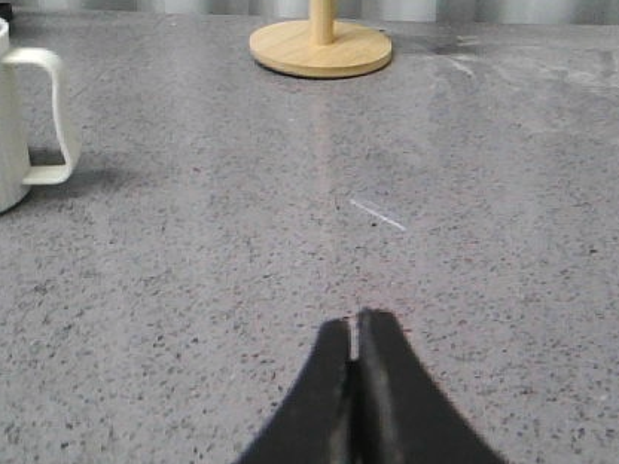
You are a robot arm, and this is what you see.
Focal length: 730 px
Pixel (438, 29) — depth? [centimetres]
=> 73.1 cm.
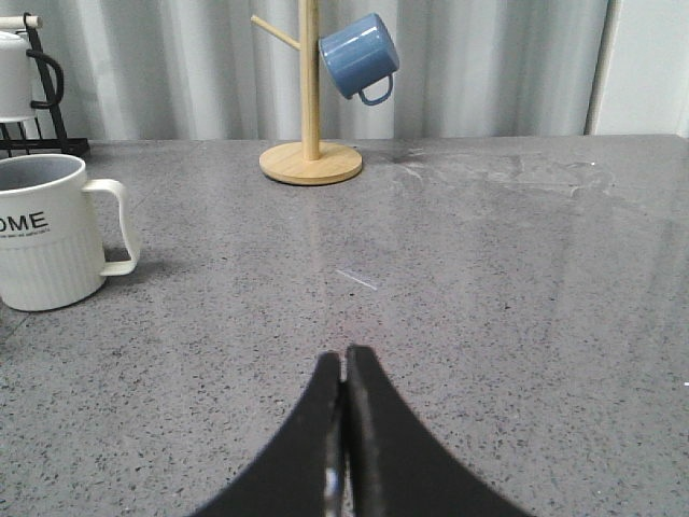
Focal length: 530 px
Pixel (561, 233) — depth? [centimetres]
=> 49.4 cm.
